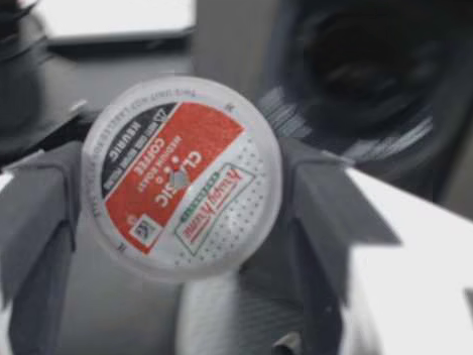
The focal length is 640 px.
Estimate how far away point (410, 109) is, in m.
0.271
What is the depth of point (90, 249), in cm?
55.3
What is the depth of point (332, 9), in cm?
27.1
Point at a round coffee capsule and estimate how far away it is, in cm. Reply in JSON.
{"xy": [182, 160], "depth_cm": 11.8}
